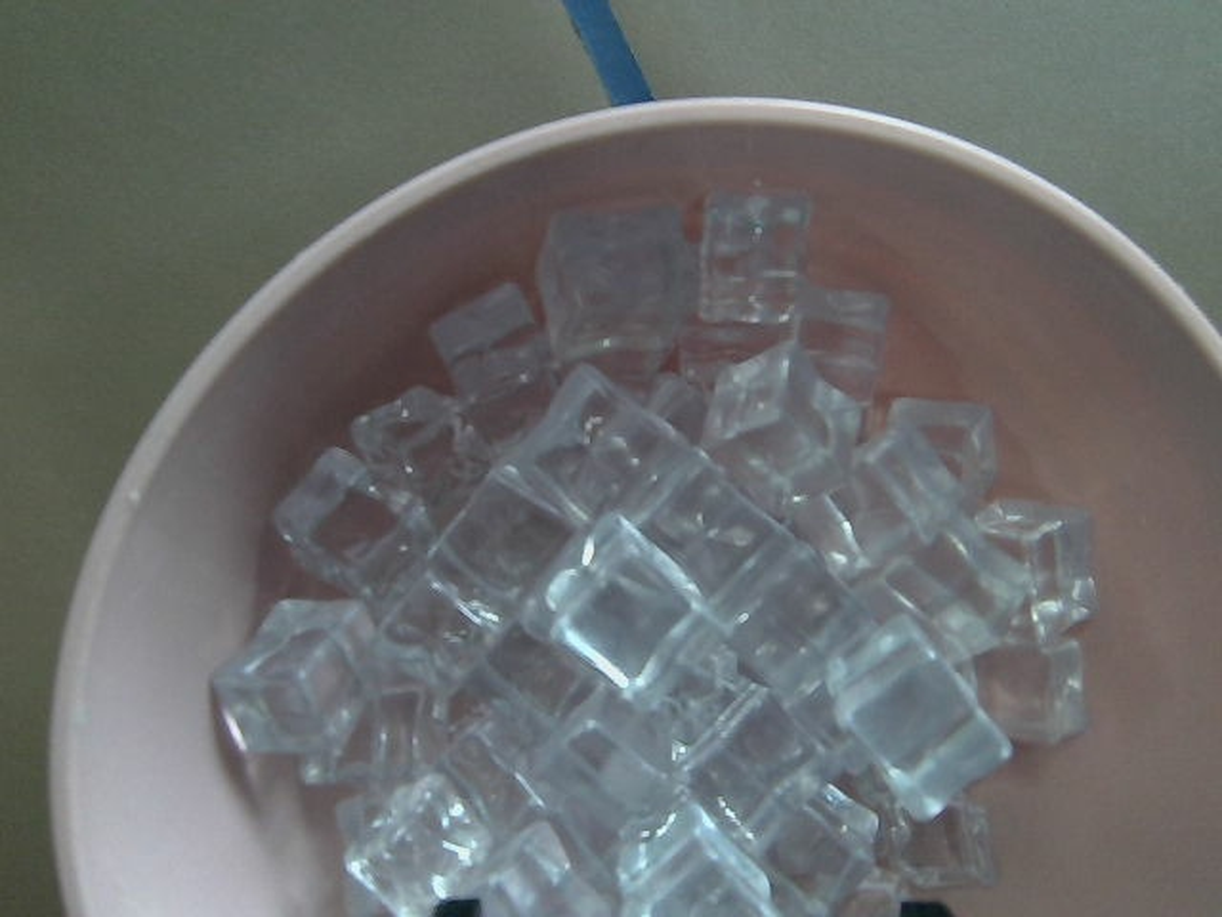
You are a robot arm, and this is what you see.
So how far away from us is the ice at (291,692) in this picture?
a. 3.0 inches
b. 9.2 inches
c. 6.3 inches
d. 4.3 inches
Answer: c
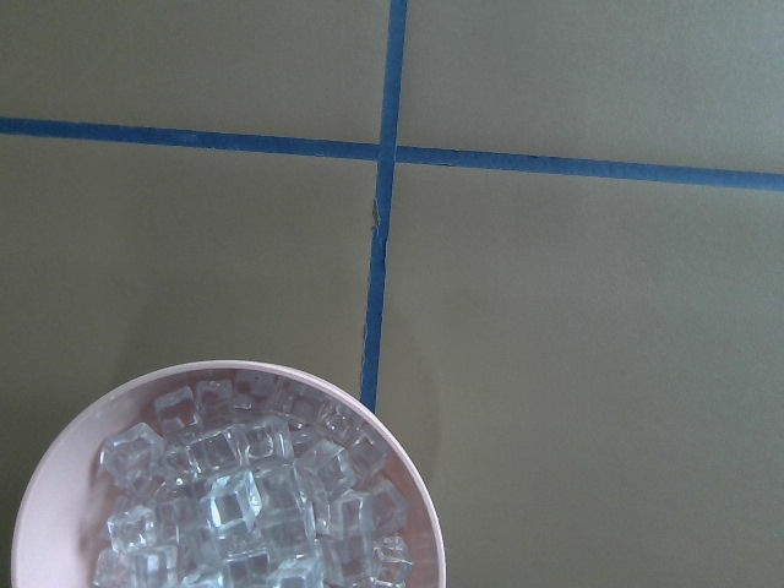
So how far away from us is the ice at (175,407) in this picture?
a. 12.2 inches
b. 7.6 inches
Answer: a
